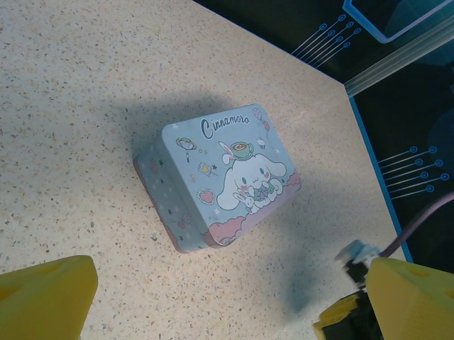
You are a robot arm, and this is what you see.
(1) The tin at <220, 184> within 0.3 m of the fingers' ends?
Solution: yes
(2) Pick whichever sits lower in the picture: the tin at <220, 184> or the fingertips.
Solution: the fingertips
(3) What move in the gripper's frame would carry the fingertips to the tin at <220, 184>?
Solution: 0.011 m left; 0.067 m down; 0.174 m forward
